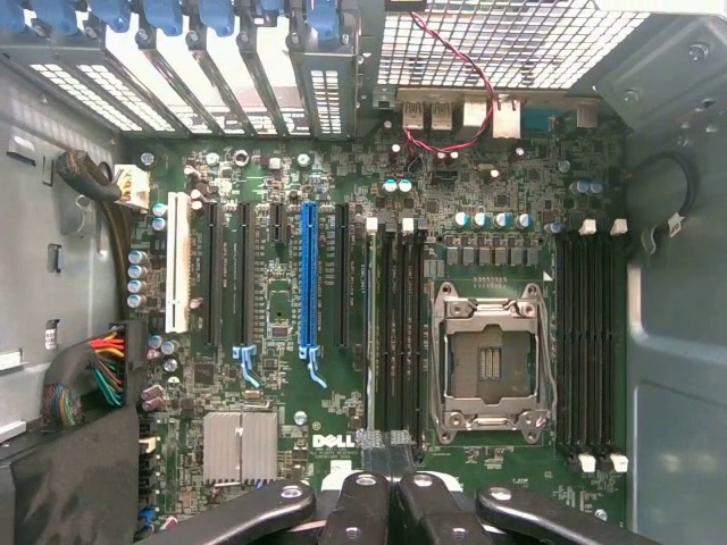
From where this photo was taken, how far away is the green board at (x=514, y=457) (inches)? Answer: About 11.5 inches.
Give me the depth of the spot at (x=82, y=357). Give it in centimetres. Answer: About 22.9 centimetres.
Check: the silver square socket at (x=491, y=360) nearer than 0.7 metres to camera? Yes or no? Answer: Yes.
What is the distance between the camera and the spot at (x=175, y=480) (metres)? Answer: About 0.286 metres.
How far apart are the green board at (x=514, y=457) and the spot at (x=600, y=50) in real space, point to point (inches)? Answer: About 9.6 inches.
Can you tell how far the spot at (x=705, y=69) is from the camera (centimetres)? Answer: About 19.1 centimetres.
